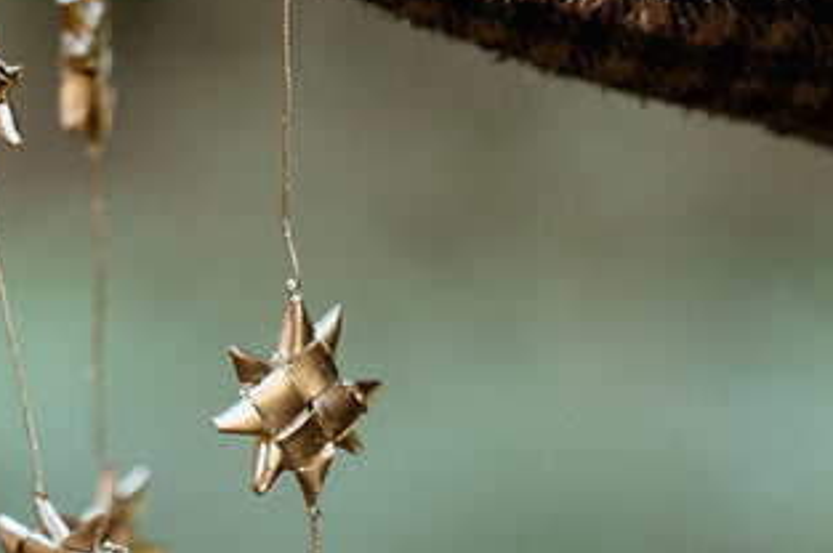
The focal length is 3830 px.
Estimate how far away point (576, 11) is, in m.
0.638
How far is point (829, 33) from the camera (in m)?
0.654
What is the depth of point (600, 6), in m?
0.639
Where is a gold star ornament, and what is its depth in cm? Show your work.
Pixel: (299, 405)
Opposite edges: (304, 301), (307, 509)
Apparent size = sqrt((307 - 304)^2 + (509 - 301)^2) = 208 px
Actual size: about 3.2 cm
Depth = focal length * actual size / apparent size = 3830 * 3.2 / 208 = 58.9 cm
